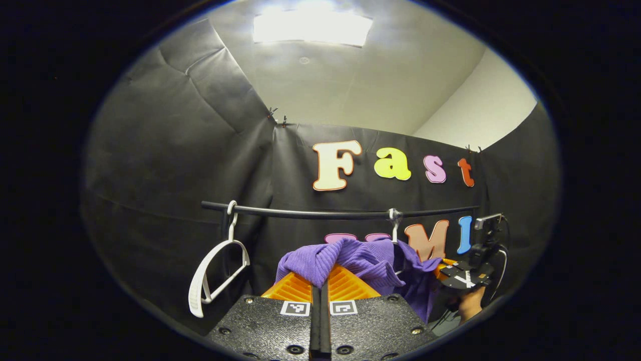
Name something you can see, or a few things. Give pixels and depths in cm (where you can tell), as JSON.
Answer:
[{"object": "dark rail", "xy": [320, 213], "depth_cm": 29.5}, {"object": "white ceiling", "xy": [361, 85], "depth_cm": 168.6}, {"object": "bright light panel", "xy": [312, 28]}]

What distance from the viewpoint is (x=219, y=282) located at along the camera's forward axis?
33.6cm

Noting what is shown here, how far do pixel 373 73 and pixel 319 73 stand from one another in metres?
0.692

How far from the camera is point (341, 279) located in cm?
9.5

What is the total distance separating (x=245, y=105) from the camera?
58.0cm

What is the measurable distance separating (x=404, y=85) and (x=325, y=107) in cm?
121.1

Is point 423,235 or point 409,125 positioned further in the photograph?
point 409,125

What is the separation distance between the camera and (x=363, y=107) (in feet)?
6.616

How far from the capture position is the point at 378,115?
6.955ft

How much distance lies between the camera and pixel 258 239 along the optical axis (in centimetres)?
60.5

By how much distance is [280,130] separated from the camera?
3.197ft

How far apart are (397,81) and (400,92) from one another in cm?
18.5

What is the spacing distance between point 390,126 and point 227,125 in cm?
249.3

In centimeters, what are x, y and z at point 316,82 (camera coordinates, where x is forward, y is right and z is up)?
(170.8, -5.5, 147.7)

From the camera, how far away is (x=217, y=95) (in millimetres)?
385

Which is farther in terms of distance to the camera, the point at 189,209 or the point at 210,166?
the point at 210,166

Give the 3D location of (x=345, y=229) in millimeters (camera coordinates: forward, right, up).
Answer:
(688, 112, -240)

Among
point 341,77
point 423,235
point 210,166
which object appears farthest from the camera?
point 341,77
